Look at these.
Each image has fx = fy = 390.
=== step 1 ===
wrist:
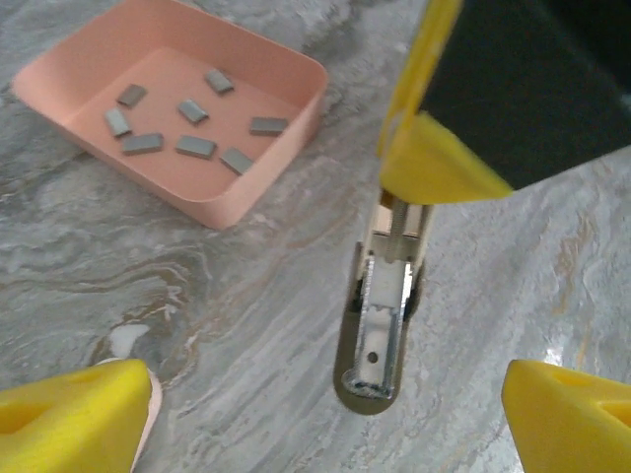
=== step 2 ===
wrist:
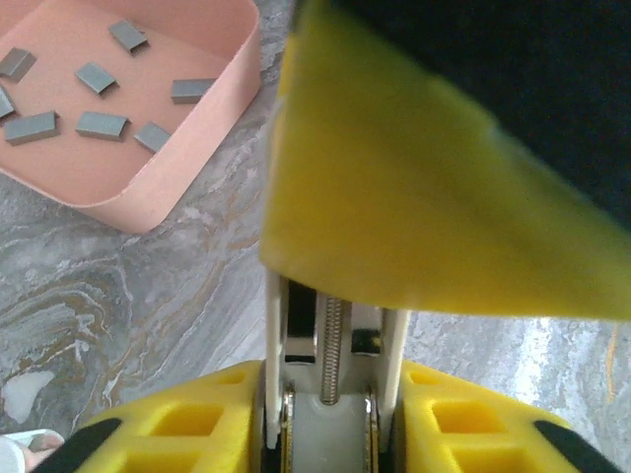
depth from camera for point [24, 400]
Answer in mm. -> 162 mm
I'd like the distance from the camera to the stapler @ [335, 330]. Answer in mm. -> 65 mm
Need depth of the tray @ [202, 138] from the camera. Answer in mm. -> 182 mm
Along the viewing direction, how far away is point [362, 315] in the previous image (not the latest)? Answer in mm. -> 146 mm
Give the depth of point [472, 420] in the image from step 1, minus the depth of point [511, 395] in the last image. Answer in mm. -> 36 mm
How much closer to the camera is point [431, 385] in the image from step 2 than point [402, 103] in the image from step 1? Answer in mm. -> 59 mm
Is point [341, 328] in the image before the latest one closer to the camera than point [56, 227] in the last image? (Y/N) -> Y
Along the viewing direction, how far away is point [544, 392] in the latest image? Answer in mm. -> 159 mm
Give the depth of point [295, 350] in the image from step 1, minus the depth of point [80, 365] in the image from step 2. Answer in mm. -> 44 mm
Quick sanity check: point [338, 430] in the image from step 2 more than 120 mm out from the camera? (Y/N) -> N
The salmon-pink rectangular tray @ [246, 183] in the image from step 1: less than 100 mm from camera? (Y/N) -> N
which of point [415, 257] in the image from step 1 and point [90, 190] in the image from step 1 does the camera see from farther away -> Point [90, 190] in the image from step 1
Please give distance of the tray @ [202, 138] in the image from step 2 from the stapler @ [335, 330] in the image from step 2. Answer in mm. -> 145 mm
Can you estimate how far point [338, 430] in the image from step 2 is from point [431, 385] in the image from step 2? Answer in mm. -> 20 mm
